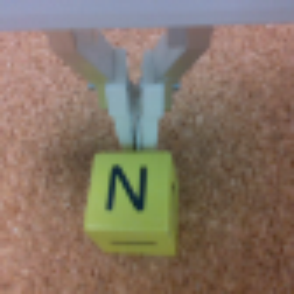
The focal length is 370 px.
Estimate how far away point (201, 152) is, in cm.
19.0
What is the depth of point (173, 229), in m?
0.153
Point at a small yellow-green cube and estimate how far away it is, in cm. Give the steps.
Location: (131, 208)
Edge pixels: (89, 203), (176, 203)
Size in pixels = 176 - 89 = 87 px
Real size ≈ 3.5 cm
Depth = focal length × real size / size in pixels = 370 × 3.5 / 87 = 14.9 cm
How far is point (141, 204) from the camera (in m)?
0.143
